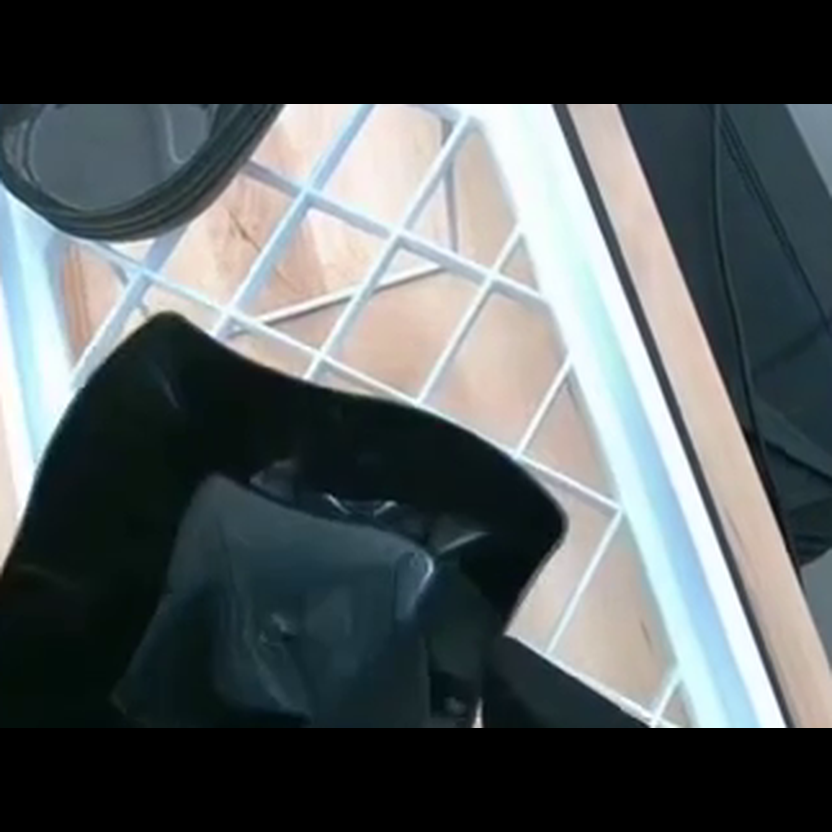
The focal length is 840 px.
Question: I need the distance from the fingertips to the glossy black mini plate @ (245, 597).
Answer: 5.3 centimeters

